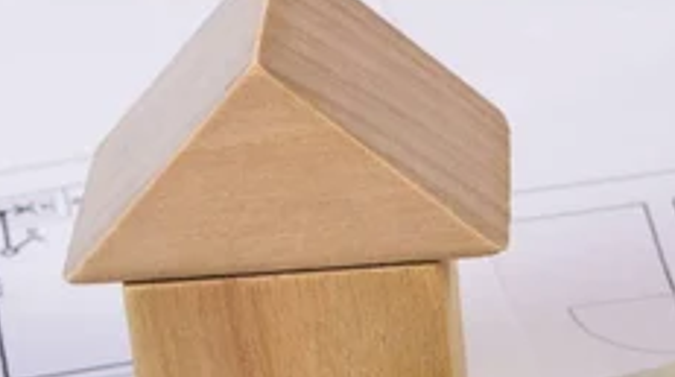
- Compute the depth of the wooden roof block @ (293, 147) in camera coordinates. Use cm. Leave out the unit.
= 44.7
